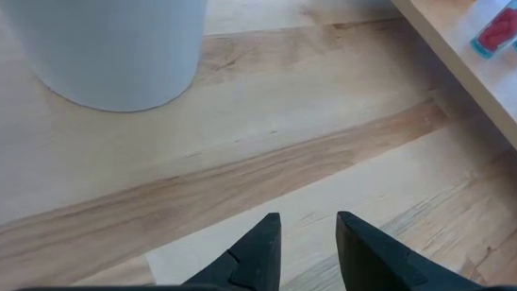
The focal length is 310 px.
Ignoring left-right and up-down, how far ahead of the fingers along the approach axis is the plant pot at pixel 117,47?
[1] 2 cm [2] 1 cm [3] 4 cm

3

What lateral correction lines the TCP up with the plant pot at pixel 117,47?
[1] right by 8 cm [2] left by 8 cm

2

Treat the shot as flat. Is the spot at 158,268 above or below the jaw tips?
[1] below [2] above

1

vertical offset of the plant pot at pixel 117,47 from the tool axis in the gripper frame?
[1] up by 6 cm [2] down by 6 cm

1

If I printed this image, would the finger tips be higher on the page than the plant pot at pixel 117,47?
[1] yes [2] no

2

